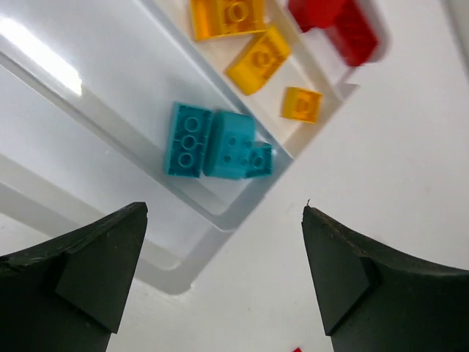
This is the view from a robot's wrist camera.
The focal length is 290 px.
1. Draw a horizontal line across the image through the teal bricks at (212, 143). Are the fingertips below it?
yes
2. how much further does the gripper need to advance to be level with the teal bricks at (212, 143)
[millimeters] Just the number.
107
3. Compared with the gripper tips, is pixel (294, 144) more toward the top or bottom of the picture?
top
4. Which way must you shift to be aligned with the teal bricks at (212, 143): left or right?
left
